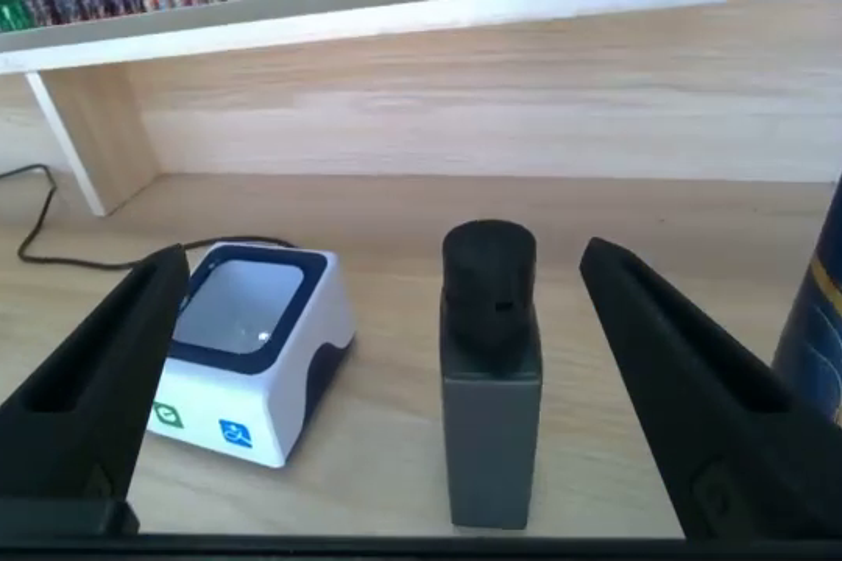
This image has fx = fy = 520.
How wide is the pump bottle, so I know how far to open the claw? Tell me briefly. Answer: I'd say 31 millimeters.
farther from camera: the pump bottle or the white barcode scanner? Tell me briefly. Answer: The white barcode scanner, by depth.
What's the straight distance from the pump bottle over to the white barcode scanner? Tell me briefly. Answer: 144 millimeters
